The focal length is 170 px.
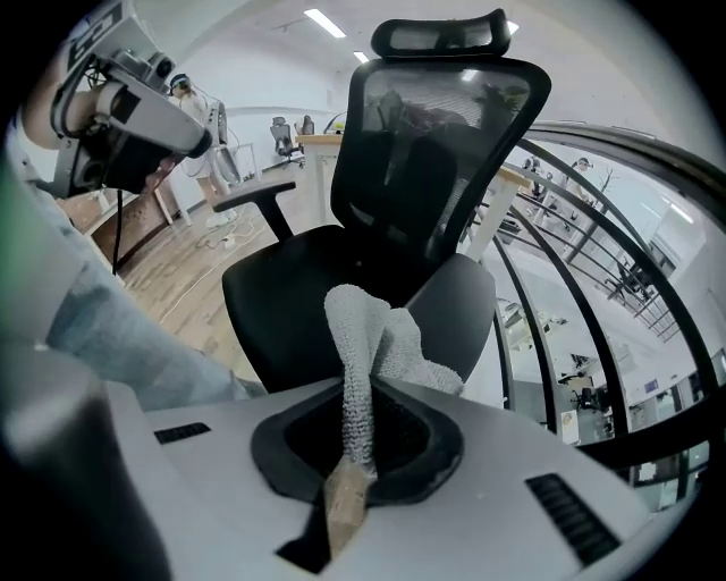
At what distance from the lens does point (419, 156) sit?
0.320 m

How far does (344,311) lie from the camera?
11.3 cm

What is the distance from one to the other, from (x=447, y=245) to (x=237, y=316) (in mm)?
514

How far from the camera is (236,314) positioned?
0.343 m

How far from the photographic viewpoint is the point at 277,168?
10.811ft

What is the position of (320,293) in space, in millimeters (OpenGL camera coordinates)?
(-111, -1, -405)

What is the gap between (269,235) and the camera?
4.464 ft

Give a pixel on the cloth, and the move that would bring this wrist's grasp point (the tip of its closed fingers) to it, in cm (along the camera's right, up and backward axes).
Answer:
(374, 329), offset (1.3, 2.7, -1.1)

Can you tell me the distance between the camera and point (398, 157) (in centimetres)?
35.0

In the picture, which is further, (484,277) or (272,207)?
(272,207)

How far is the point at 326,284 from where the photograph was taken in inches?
16.79

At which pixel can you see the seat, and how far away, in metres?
(294,306), 0.372 metres

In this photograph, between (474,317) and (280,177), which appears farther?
(280,177)

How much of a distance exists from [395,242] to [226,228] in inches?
75.49

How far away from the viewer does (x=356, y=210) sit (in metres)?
0.504

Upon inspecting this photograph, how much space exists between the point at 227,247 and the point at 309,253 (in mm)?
1291

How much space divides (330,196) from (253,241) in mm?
1142

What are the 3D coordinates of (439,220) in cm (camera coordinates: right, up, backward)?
(16.6, 16.5, -35.3)

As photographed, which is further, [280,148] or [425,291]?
[280,148]
